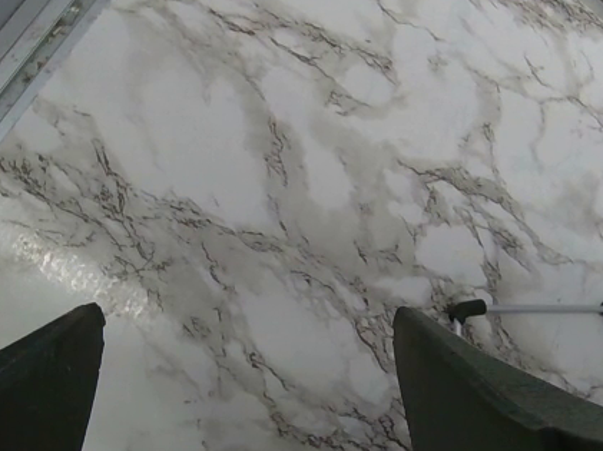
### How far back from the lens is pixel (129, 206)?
0.303 meters

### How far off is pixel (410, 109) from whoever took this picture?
0.385 meters

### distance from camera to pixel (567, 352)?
0.407 meters

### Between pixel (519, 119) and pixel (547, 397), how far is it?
0.371 meters

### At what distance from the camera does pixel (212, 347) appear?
0.309 meters

